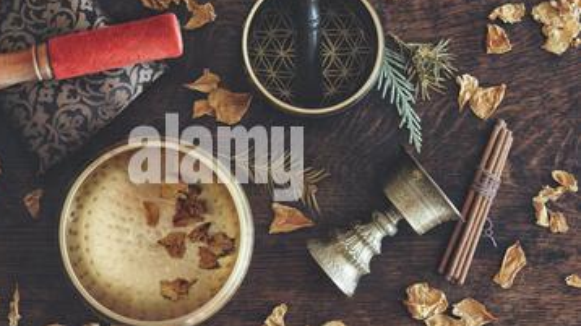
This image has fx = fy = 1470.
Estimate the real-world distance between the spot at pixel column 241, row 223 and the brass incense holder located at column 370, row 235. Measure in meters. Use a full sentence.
From the spot at pixel column 241, row 223 to the brass incense holder located at column 370, row 235 it is 0.095 m.
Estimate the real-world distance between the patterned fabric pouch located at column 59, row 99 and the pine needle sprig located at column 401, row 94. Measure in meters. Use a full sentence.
From the patterned fabric pouch located at column 59, row 99 to the pine needle sprig located at column 401, row 94 it is 0.246 m.
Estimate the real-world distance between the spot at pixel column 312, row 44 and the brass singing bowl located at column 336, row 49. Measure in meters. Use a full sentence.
From the spot at pixel column 312, row 44 to the brass singing bowl located at column 336, row 49 it is 0.036 m.
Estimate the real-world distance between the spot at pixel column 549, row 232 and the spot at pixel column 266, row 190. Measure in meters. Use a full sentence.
From the spot at pixel column 549, row 232 to the spot at pixel column 266, row 190 it is 0.208 m.
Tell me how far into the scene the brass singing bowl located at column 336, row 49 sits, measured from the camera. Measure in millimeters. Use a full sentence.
The brass singing bowl located at column 336, row 49 is at a depth of 1059 mm.
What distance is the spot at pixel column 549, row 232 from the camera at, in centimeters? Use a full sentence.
The camera sees the spot at pixel column 549, row 232 at a depth of 107.5 cm.
